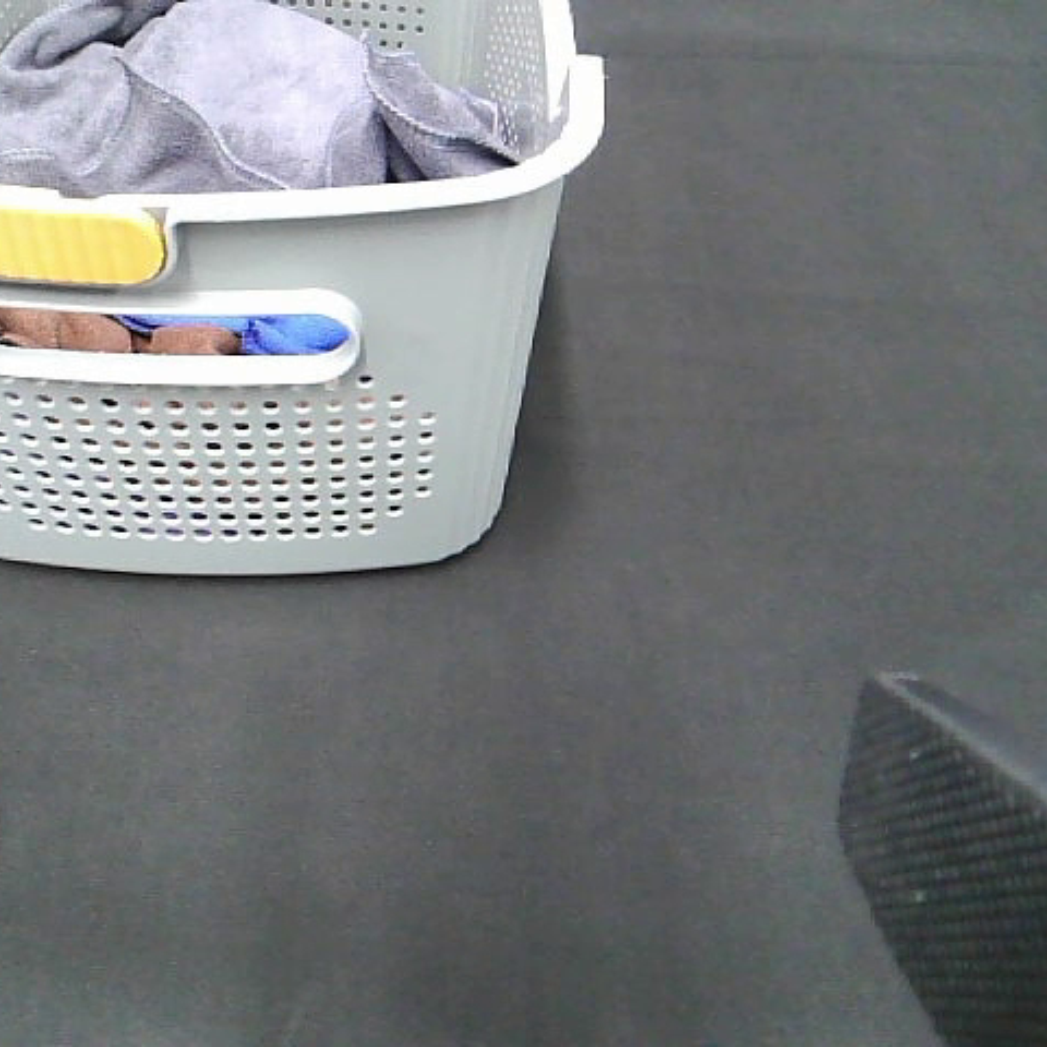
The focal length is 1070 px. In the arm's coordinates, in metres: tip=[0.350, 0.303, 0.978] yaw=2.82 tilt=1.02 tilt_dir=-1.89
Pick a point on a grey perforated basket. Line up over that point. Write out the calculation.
Grey perforated basket: pixel (227, 437)
Spot straight below the gripper: below the picture
Error right in the picture: about -0.057 m
Error up in the picture: about 0.178 m
Picture right, in the arm's axes = (cos(yaw), sin(yaw)) = (cos(2.82), sin(2.82)) = (-0.949, 0.316)
Picture up, in the arm's axes = (-sin(yaw), cos(yaw)) = (-0.316, -0.949)
Move = error right * picture right + error up * picture up = -0.057 * (-0.949, 0.316) + 0.178 * (-0.316, -0.949) = (-0.002, -0.187) m
New position = tip + move = (0.350, 0.303) + (-0.002, -0.187) = (0.348, 0.116) m
Length of the move = sqrt((-0.002)^2 + (-0.187)^2) = 0.187 m
Lined up already (within 0.02 m)? 0.187 >= 0.02, so no
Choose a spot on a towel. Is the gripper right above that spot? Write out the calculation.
Towel: pixel (236, 99)
Spot straight below the gripper: below the picture
Error right in the picture: about -0.077 m
Error up in the picture: about 0.397 m
Picture right, in the arm's axes = (cos(yaw), sin(yaw)) = (cos(2.82), sin(2.82)) = (-0.949, 0.316)
Picture up, in the arm's axes = (-sin(yaw), cos(yaw)) = (-0.316, -0.949)
Move = error right * picture right + error up * picture up = -0.077 * (-0.949, 0.316) + 0.397 * (-0.316, -0.949) = (-0.052, -0.401) m
New position = tip + move = (0.350, 0.303) + (-0.052, -0.401) = (0.298, -0.098) m
Length of the move = sqrt((-0.052)^2 + (-0.401)^2) = 0.404 m
Lined up (within 0.02 m)? 0.404 >= 0.02, so no
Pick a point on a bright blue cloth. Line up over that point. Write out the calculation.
Bright blue cloth: pixel (295, 337)
Spot straight below the gripper: below the picture
Error right in the picture: about -0.042 m
Error up in the picture: about 0.256 m
Picture right, in the arm's axes = (cos(yaw), sin(yaw)) = (cos(2.82), sin(2.82)) = (-0.949, 0.316)
Picture up, in the arm's axes = (-sin(yaw), cos(yaw)) = (-0.316, -0.949)
Move = error right * picture right + error up * picture up = -0.042 * (-0.949, 0.316) + 0.256 * (-0.316, -0.949) = (-0.041, -0.256) m
New position = tip + move = (0.350, 0.303) + (-0.041, -0.256) = (0.309, 0.047) m
Length of the move = sqrt((-0.041)^2 + (-0.256)^2) = 0.259 m
Lined up already (within 0.02 m)? 0.259 >= 0.02, so no
